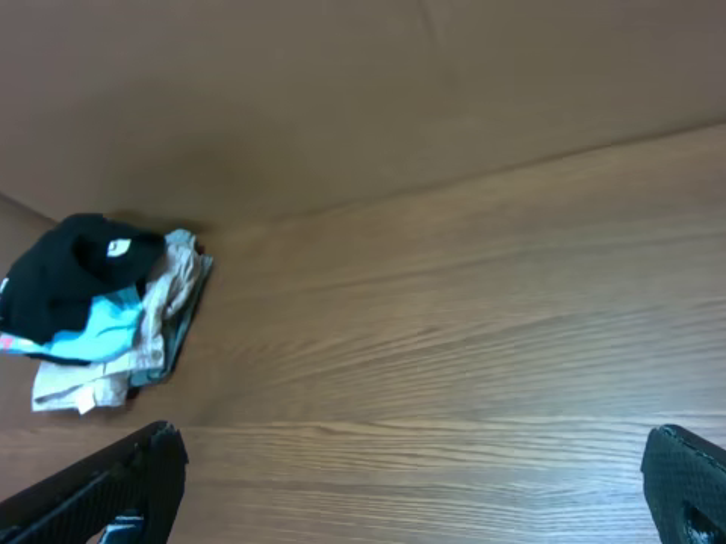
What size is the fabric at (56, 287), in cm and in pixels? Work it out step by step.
True size: about 23.3 cm
Endpoints: (5, 331), (129, 226)
Apparent size = sqrt((129 - 5)^2 + (331 - 226)^2) = 162 px
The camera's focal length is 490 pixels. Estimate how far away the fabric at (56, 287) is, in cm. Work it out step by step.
Distance = focal length * true size / apparent size = 490 * 23.3 / 162 = 70.5 cm
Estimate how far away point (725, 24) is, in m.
0.522
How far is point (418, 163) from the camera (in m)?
0.742
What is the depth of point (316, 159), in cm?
74.7
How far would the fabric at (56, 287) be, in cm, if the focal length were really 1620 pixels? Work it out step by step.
Distance = focal length * true size / apparent size = 1620 * 23.3 / 162 = 233.0 cm
